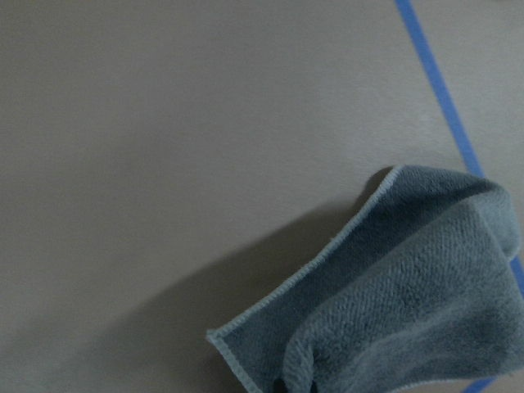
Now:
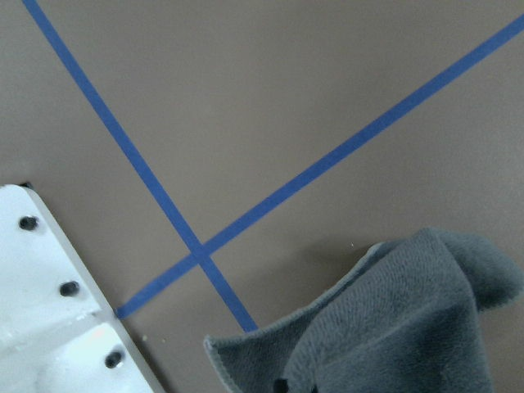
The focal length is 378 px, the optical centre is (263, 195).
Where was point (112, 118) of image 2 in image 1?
out of view
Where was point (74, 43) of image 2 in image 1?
out of view
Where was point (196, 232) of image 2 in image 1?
out of view
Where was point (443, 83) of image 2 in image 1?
out of view
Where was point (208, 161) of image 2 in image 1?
out of view
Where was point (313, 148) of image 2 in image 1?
out of view
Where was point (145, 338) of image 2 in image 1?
out of view
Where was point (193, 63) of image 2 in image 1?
out of view
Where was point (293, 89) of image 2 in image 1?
out of view
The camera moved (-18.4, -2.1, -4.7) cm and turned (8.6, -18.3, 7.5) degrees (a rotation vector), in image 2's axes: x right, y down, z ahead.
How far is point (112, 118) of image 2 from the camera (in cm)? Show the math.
In image 1: out of view, so can't triangulate
Estimated depth ≈ 29.2 cm
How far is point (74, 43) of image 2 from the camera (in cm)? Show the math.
In image 1: out of view, so can't triangulate
Estimated depth ≈ 30.2 cm
